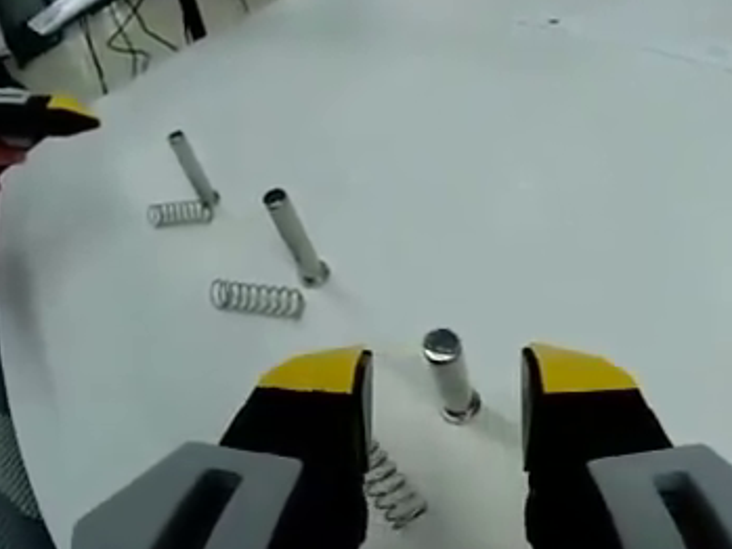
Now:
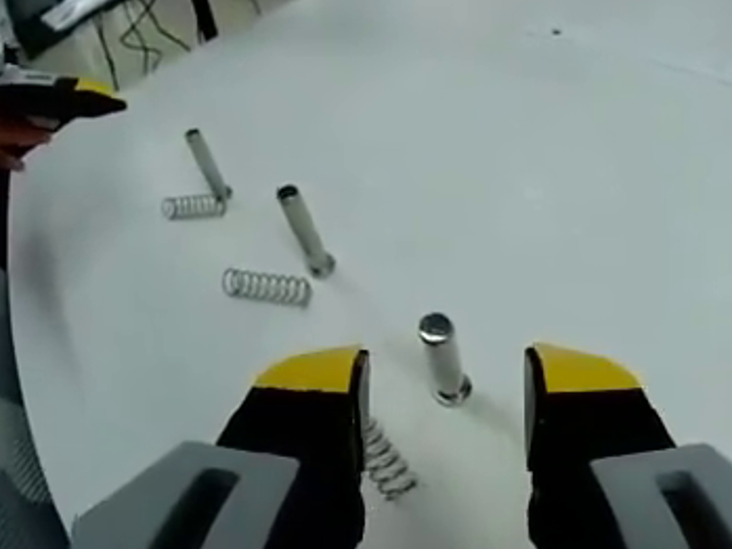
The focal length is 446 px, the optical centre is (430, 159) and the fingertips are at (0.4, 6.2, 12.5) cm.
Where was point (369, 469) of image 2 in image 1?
[373, 492]
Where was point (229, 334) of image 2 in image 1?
[219, 345]
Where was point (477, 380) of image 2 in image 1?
[484, 396]
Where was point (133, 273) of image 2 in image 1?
[117, 286]
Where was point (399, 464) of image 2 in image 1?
[406, 489]
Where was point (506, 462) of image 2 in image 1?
[511, 474]
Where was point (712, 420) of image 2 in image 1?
[710, 419]
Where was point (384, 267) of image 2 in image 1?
[381, 273]
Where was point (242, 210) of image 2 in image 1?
[229, 216]
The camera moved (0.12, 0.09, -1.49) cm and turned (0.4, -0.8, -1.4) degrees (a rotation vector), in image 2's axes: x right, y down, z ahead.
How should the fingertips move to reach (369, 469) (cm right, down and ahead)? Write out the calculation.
Same point in image 1: (373, 492)
Lens distortion: too large to triangulate
Depth ≈ 14.8 cm
Right of the camera ≈ -2.5 cm
Down from the camera ≈ 12.6 cm
From the fingertips = (right, down, depth) − fingertips = (-2.5, 12.6, 14.8) − (0.4, 6.2, 12.5) = (-2.9, 6.4, 2.3) cm
Is that point where the fingertips would close? no
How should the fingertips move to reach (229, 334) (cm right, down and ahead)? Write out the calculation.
Same point in image 1: (219, 345)
Lens distortion: too large to triangulate
Depth ≈ 21.0 cm
Right of the camera ≈ -10.9 cm
Down from the camera ≈ 9.5 cm
From the fingertips = (right, down, depth) − fingertips = (-10.9, 9.5, 21.0) − (0.4, 6.2, 12.5) = (-11.3, 3.3, 8.5) cm
Is that point where the fingertips would close? no
